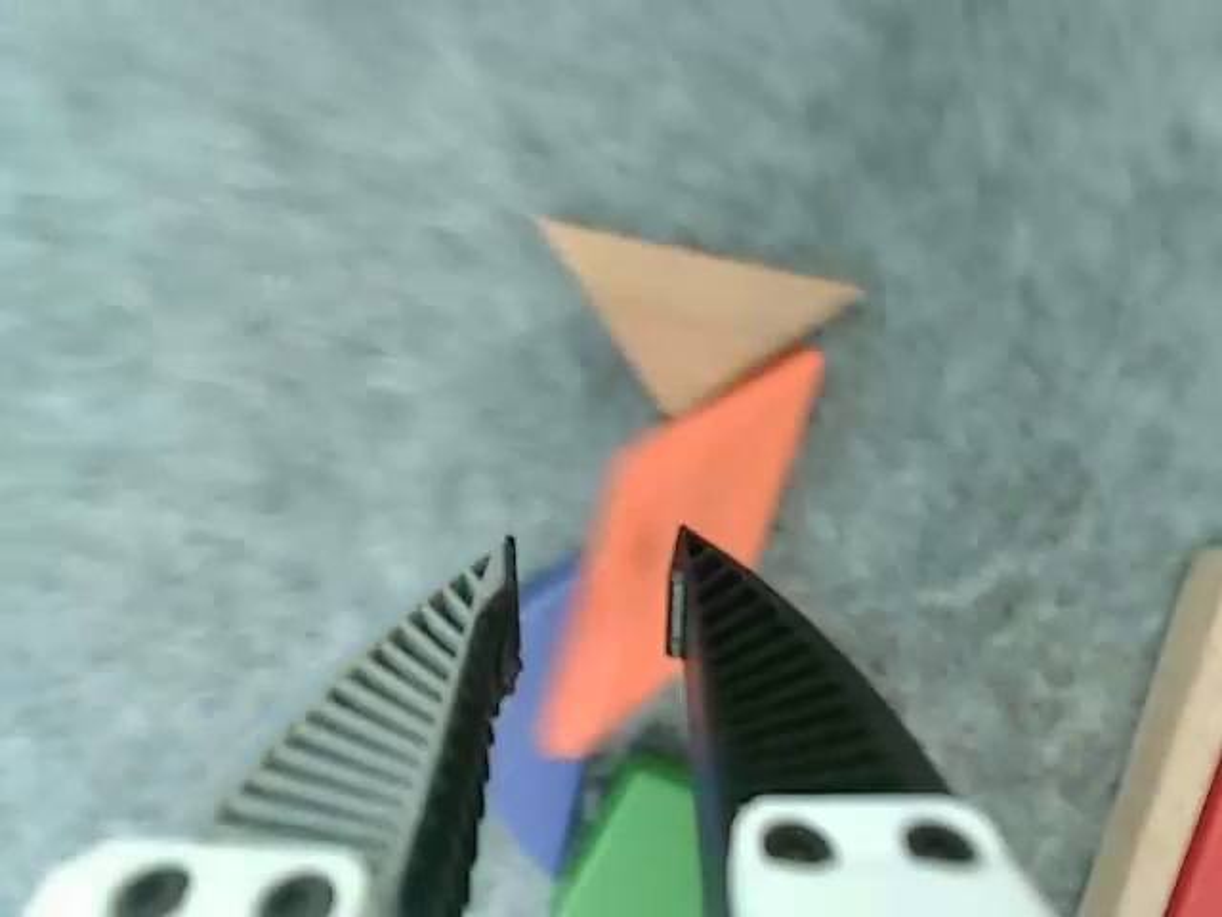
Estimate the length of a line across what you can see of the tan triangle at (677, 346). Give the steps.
Actual span ~ 2.5 cm
Opposite edges: (663, 414), (699, 251)
Span in pixels = sqrt((699 - 663)**2 + (414 - 251)**2) = 167 px
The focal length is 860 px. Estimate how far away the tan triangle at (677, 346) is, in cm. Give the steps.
Depth = focal length * actual span / span in pixels = 860 * 2.5 / 167 = 12.9 cm
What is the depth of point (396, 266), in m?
0.126
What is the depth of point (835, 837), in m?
0.073
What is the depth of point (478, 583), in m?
0.109
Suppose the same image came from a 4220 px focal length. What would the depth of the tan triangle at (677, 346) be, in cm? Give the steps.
Depth = focal length * actual span / span in pixels = 4220 * 2.5 / 167 = 63.2 cm
